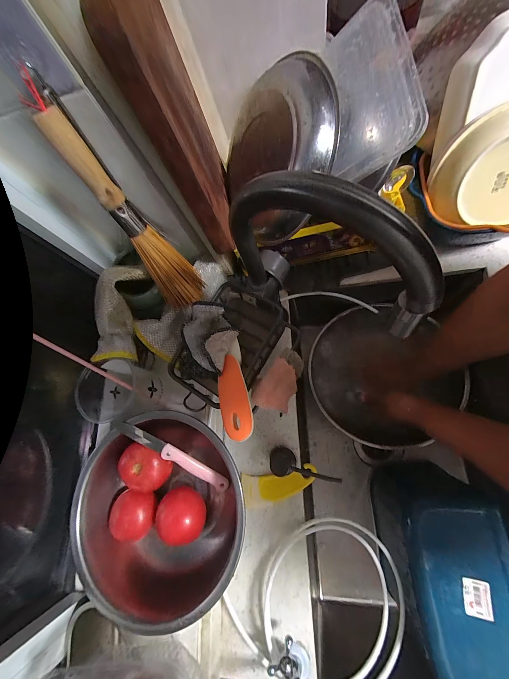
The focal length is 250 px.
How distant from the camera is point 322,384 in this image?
1.924 ft

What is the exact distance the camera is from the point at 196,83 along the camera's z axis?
45.9cm

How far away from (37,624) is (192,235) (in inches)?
21.77

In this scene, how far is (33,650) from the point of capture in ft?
0.91

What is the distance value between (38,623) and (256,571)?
0.28 meters

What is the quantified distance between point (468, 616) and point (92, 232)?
76.1cm

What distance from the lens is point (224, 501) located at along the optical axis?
0.39 m

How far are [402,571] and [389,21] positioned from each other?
2.376 feet

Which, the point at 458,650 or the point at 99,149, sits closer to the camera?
the point at 99,149

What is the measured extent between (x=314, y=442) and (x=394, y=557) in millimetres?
259

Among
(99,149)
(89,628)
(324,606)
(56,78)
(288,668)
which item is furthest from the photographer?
(324,606)

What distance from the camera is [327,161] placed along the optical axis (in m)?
0.30

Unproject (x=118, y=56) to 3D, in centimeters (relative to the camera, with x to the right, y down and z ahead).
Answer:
(-11.2, -23.4, 20.3)

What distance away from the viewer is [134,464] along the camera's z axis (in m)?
0.37

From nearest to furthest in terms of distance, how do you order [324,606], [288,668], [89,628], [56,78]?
[56,78]
[288,668]
[89,628]
[324,606]

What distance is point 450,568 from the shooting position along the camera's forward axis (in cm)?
34.4

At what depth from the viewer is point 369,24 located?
0.30 metres

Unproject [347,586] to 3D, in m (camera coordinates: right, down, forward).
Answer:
(0.199, 0.527, 0.525)

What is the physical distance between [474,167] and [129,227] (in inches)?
18.97

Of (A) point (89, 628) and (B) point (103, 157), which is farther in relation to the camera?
(A) point (89, 628)

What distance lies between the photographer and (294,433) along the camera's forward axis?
1.427ft

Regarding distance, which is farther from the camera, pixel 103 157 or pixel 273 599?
pixel 273 599

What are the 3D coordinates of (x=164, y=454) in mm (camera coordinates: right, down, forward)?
(-133, 170, 365)
